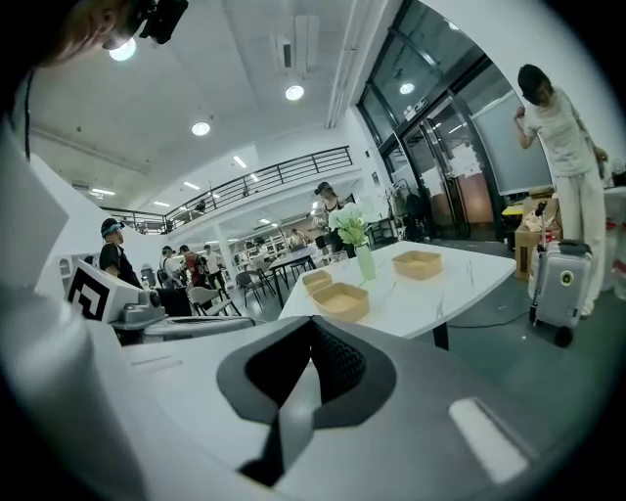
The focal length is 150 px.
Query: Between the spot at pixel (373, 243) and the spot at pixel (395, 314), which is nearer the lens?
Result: The spot at pixel (395, 314)
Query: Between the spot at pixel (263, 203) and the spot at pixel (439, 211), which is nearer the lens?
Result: The spot at pixel (439, 211)
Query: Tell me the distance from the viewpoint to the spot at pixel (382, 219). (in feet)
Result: 13.6 ft
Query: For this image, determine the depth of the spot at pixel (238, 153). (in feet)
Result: 15.4 ft
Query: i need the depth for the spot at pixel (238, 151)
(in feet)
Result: 15.2 ft
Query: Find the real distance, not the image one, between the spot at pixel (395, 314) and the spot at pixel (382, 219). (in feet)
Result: 14.4 ft
